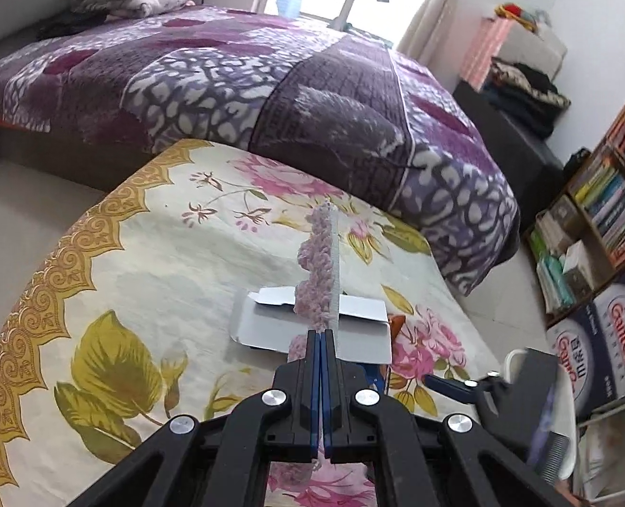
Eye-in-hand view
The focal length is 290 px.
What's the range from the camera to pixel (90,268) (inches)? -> That's 10.3 in.
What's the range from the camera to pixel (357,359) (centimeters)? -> Estimated at 25.8 cm.
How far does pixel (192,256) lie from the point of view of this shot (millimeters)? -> Somewhere near 310 mm.
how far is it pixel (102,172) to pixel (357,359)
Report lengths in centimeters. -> It comes to 69.9 cm.
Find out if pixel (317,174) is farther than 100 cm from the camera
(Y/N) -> N
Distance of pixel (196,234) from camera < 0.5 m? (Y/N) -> Y
